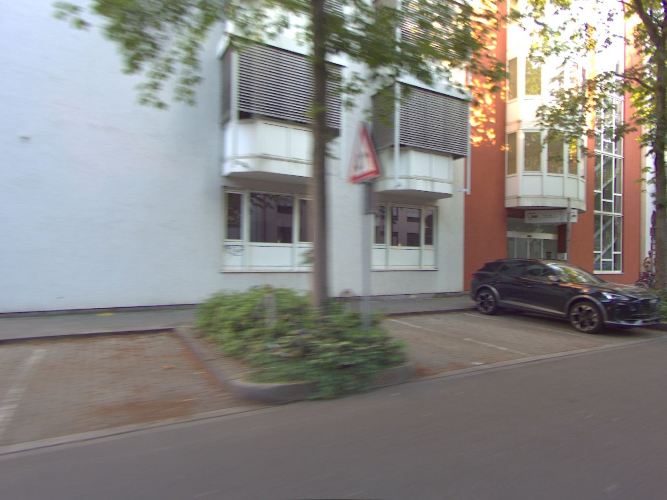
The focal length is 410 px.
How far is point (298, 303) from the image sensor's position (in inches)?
238

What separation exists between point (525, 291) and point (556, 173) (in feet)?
26.3

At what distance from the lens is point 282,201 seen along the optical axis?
48.6 feet

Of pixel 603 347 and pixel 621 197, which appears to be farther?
pixel 621 197

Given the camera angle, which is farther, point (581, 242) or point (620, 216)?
point (620, 216)

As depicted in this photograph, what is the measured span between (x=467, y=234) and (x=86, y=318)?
12355 millimetres

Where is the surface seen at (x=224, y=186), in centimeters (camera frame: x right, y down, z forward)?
(-282, -158, 1068)

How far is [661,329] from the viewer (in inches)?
348

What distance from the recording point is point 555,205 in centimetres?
1633

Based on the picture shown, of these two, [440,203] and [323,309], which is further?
[440,203]

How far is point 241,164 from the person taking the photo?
9.86 m

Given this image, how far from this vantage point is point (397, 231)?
683 inches

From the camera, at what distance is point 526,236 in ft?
66.0

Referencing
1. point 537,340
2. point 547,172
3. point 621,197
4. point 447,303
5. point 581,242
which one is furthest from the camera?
point 621,197

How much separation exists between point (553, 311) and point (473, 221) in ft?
21.2

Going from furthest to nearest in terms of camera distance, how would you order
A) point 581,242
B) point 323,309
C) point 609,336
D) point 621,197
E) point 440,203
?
point 621,197
point 581,242
point 440,203
point 609,336
point 323,309

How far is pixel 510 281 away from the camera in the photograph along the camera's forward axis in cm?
1044

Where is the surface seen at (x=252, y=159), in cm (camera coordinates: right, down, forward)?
(-192, -205, 977)

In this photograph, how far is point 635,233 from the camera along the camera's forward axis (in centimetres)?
2155

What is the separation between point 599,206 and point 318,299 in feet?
77.3

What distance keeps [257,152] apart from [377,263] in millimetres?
5278

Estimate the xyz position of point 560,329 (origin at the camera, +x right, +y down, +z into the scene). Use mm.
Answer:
(4864, 1636, 8734)

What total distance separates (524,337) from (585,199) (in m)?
14.7
